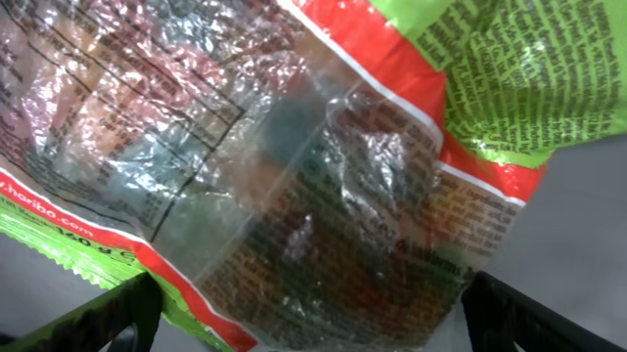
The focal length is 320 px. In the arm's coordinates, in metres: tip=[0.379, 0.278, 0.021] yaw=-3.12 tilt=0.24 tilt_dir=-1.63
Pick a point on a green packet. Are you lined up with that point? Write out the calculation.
Green packet: at (530, 55)
Spot straight below the gripper: (311, 289)
Error right in the image ≈ 0.046 m
Error up in the image ≈ 0.066 m
Image right, in the arm's axes = (cos(yaw), sin(yaw)) = (cos(-3.12), sin(-3.12)) = (-1.000, -0.022)
Image up, in the arm's axes = (-sin(yaw), cos(yaw)) = (0.022, -1.000)
Move = error right × image right + error up × image up = 0.046 × (-1.000, -0.022) + 0.066 × (0.022, -1.000) = (-0.045, -0.067) m
New position = tip + move = (0.379, 0.278) + (-0.045, -0.067) = (0.334, 0.211) m
Distance to move = √((-0.045)² + (-0.067)²) = 0.081 m
Lined up (within 0.02 m)? 0.081 ≥ 0.02, so no
